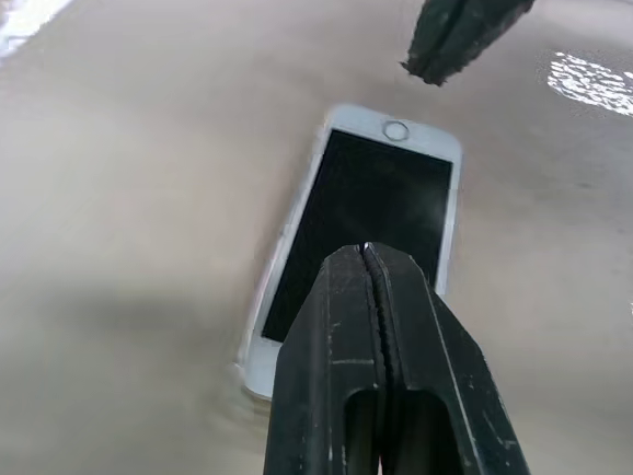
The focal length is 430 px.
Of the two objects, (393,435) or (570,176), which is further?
(570,176)

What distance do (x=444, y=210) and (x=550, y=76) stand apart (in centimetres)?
13.5

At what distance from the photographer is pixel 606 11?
0.962ft

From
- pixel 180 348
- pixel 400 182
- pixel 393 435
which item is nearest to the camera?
pixel 393 435

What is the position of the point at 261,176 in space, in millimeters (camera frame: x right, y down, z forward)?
(-21, -23, 162)

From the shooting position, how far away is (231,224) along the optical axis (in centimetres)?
14.9

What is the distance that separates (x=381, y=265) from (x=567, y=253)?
124mm

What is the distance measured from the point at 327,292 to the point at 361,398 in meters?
0.019

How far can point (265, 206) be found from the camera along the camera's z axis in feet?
0.508

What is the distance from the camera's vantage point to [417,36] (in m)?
0.139

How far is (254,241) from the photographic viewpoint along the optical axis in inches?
5.78

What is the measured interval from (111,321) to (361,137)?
113 millimetres

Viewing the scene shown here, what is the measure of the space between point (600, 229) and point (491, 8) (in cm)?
10.5

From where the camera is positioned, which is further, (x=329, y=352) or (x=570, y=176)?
(x=570, y=176)

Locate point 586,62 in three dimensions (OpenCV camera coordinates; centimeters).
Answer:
(16.0, -10.4, 25.1)

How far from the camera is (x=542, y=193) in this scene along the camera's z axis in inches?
7.12

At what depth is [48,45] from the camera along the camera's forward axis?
0.618 feet

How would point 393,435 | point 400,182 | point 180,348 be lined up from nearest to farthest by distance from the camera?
point 393,435, point 180,348, point 400,182

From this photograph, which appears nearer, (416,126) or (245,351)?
(245,351)

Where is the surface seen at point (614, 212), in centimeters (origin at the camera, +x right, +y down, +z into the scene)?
(12.9, -1.1, 18.3)

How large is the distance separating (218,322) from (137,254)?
0.117ft

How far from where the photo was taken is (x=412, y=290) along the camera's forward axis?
0.071 m

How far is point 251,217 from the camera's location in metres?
0.152
